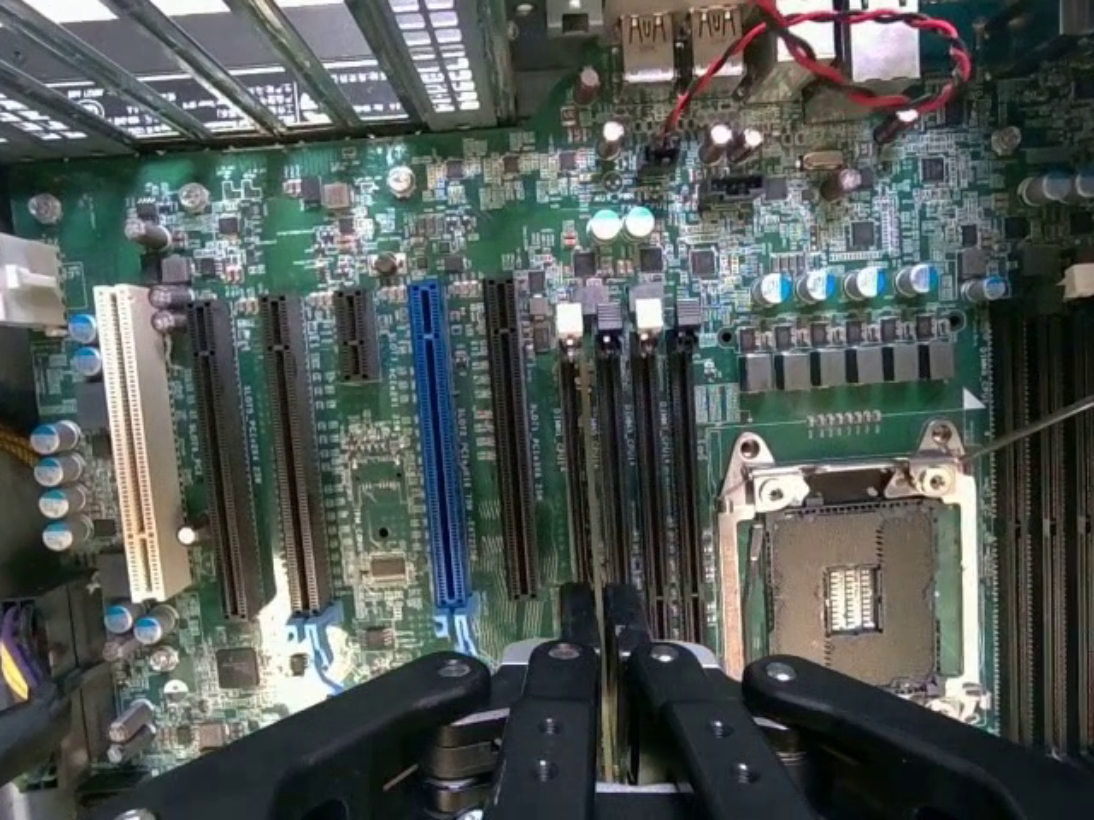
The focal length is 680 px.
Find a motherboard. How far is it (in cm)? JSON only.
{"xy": [400, 385], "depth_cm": 19.4}
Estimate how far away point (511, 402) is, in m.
0.192
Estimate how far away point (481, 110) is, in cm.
17.8
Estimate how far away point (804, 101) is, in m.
0.186
